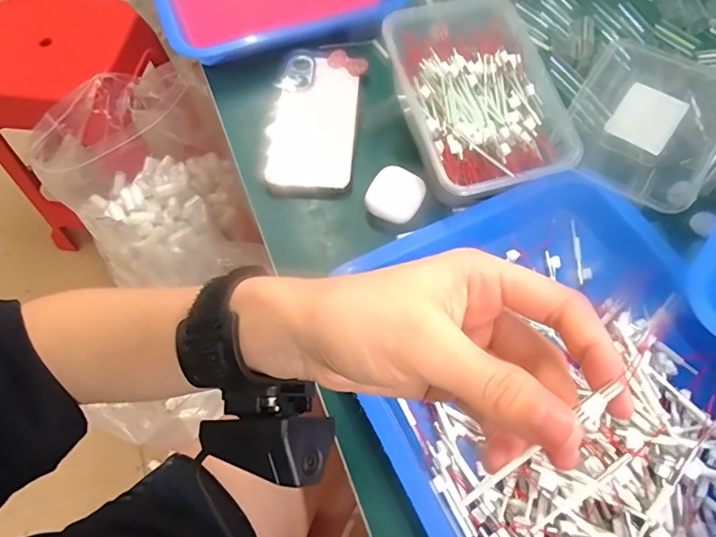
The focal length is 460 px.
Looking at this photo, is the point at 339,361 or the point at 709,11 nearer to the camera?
the point at 339,361

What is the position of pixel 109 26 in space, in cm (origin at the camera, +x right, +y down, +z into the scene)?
(-48.7, -47.5, 89.7)

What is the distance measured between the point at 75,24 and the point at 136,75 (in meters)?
0.133

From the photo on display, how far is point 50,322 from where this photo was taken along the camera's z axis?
0.243 metres

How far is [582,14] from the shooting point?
50.8 centimetres

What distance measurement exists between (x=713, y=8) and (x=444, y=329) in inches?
23.57

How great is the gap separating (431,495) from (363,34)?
0.442m

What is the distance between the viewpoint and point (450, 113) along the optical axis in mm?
367

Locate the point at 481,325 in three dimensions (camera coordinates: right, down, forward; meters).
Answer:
(0.051, 0.023, 0.188)

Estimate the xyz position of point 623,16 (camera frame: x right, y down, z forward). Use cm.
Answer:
(29.6, -28.0, 50.9)

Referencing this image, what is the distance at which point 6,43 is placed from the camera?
0.825 m

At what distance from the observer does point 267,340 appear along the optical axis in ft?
0.637

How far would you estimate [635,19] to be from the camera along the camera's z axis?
0.507m

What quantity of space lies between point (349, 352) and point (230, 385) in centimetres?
8.3

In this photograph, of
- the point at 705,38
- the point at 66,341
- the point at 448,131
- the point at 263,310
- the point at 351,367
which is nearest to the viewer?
the point at 351,367

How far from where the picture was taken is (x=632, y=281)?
359 millimetres

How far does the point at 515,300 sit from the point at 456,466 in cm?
16.8

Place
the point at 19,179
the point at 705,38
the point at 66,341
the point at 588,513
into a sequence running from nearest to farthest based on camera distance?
the point at 66,341
the point at 588,513
the point at 705,38
the point at 19,179

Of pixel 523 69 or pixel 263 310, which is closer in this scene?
pixel 263 310

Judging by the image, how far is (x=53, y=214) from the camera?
3.585ft

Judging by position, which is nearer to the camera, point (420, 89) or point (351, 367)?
point (351, 367)

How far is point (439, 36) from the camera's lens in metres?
0.376

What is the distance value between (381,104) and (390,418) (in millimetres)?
289
